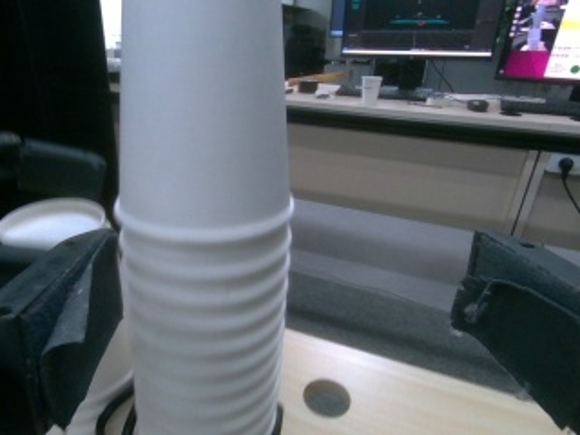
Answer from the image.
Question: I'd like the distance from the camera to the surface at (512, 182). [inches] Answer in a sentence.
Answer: The surface at (512, 182) is at a depth of 57.1 inches.

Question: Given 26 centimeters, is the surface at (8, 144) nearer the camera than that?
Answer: Yes.

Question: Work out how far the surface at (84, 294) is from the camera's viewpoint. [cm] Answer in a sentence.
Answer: The surface at (84, 294) has a depth from the camera of 6.9 centimeters.

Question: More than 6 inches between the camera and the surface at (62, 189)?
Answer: Yes.

